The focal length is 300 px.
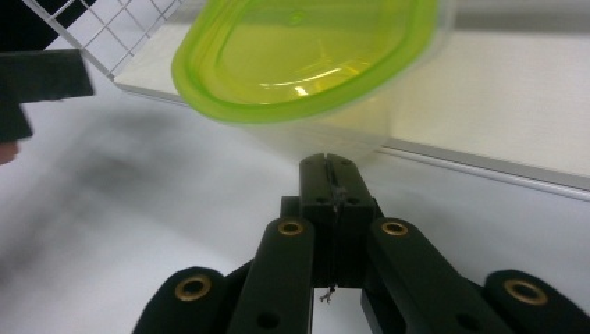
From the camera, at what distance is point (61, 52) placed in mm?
146

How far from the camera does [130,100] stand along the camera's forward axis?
0.856 feet

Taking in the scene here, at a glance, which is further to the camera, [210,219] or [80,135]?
[80,135]

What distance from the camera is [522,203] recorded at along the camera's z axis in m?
0.126

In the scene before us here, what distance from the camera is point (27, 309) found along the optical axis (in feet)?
0.580

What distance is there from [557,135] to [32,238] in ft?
1.007

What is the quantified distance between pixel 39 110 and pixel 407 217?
0.357m

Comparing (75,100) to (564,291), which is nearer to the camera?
(564,291)

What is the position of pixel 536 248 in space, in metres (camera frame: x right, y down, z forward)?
(0.094, 0.032, 0.117)

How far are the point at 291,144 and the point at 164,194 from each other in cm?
8.7

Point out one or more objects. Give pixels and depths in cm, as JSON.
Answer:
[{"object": "overhanging lid", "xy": [306, 53], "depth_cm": 18.7}, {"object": "tub", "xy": [348, 131], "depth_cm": 15.8}]

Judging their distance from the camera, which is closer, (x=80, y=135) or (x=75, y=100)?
(x=80, y=135)

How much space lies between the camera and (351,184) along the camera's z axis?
0.290 ft

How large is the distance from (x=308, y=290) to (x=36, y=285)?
212 mm

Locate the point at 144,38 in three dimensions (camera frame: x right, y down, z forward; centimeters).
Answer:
(-15.8, -13.5, 31.6)

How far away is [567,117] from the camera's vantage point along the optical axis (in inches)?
4.93

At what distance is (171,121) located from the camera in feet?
0.748

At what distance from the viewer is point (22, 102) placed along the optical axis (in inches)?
5.85
